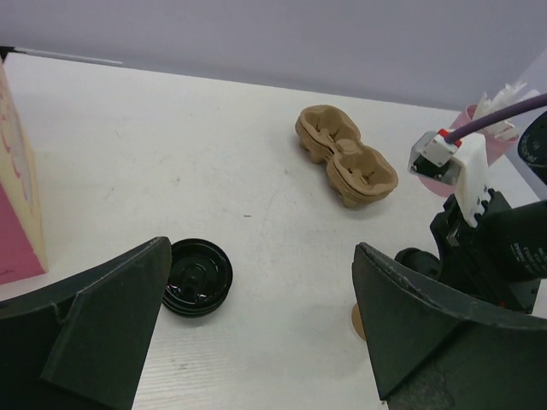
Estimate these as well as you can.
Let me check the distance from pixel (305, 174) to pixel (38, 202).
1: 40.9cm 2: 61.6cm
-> 1
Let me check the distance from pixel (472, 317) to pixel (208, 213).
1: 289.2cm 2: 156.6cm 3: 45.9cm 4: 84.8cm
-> 3
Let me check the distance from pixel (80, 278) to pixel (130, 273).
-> 1.6cm.
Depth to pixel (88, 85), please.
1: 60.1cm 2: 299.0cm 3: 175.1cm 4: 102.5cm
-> 1
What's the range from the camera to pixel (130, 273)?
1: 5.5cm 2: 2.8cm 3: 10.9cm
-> 3
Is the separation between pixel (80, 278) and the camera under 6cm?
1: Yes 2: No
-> 2
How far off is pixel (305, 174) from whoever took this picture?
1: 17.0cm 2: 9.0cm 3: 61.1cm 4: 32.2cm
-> 3
